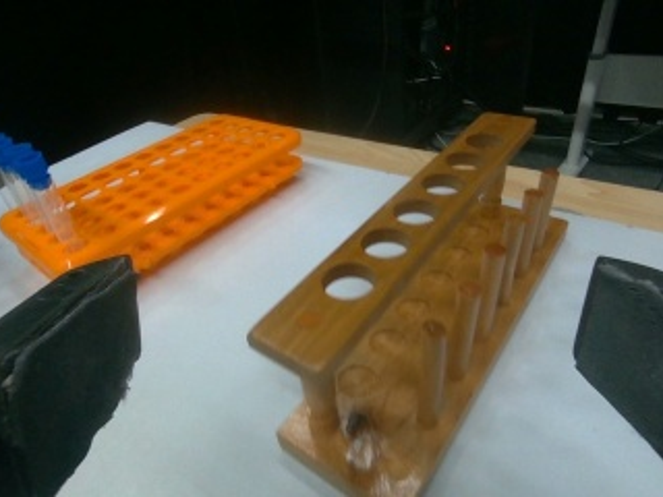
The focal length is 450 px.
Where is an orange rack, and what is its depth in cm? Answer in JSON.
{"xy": [148, 203], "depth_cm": 35.1}
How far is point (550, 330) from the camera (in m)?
0.26
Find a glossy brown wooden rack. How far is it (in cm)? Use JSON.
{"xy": [388, 330], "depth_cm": 25.6}
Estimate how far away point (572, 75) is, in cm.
187.4
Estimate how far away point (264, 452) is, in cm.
22.1
